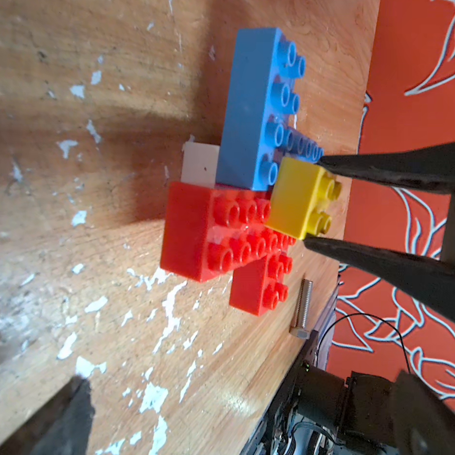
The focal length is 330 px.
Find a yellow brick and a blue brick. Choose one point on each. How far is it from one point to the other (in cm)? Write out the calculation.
Yellow brick: at (308, 187), depth ≈ 14.7 cm
Blue brick: at (269, 67), depth ≈ 13.2 cm
Difference across the image ≈ 4.8 cm
Depth difference = 14.7 − 13.2 = 1.5 cm
Straight-line distance = √(difference across the image² + depth difference²) = √(4.8² + 1.5²) = 5.0 cm
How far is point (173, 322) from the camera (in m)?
0.171
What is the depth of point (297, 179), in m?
0.149
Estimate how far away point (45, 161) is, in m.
0.097
